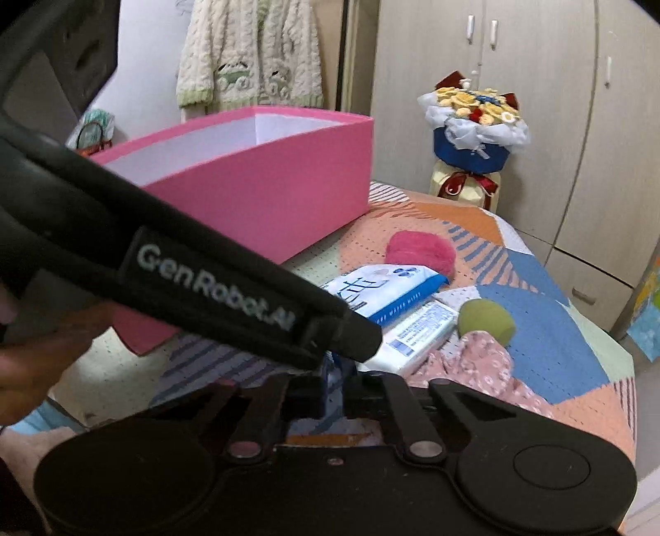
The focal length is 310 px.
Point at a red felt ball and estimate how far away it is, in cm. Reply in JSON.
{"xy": [420, 249], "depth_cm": 24.1}
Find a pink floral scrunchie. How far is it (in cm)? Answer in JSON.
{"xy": [474, 363], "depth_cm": 16.5}
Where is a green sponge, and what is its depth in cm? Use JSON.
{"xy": [487, 322], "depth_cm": 19.6}
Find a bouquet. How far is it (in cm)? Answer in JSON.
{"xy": [478, 123], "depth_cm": 54.5}
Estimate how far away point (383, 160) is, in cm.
99.0
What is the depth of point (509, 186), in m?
0.784
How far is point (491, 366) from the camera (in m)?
0.162
